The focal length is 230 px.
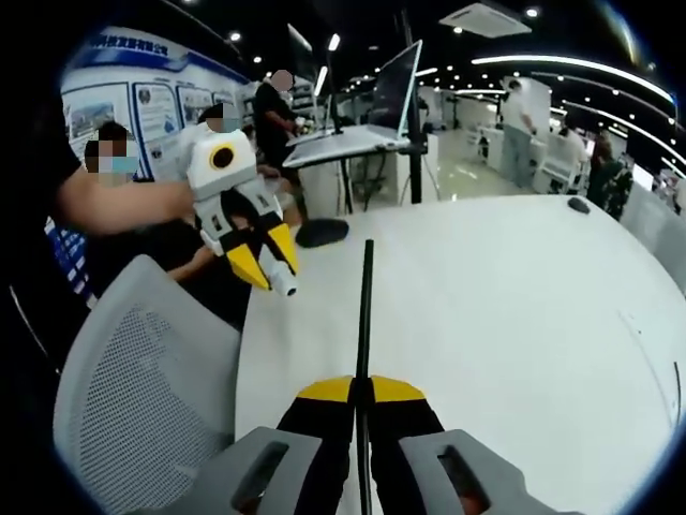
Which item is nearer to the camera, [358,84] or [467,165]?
[467,165]

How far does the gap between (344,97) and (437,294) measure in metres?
5.49

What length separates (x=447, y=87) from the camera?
13.058 feet

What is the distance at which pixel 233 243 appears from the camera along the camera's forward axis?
0.615 ft

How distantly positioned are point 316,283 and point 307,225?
0.14 m

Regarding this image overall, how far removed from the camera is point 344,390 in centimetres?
8.5

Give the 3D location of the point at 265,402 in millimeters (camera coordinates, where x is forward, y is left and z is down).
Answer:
(190, 88, 140)

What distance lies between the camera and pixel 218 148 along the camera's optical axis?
17.2cm

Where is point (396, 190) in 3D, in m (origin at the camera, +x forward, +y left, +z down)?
(1.999, -0.411, -0.700)

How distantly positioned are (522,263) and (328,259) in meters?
0.33

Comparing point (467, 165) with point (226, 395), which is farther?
point (467, 165)

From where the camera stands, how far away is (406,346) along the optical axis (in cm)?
23.1

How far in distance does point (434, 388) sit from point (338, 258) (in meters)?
0.25

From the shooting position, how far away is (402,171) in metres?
1.85

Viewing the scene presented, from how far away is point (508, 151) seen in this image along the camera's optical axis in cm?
253.7

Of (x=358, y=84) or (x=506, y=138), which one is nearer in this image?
(x=506, y=138)

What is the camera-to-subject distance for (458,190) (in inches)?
102.59
